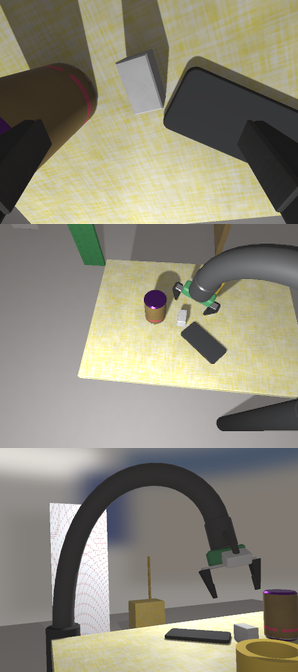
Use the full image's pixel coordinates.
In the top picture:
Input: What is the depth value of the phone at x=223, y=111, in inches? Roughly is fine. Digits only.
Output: 7
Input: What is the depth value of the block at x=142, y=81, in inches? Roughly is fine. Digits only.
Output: 6
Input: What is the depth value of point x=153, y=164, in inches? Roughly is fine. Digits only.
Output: 9
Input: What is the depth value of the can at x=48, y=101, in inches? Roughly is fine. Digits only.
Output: 5
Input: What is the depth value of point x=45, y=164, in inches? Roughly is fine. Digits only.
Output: 10
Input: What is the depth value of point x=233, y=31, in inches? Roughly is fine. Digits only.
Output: 6
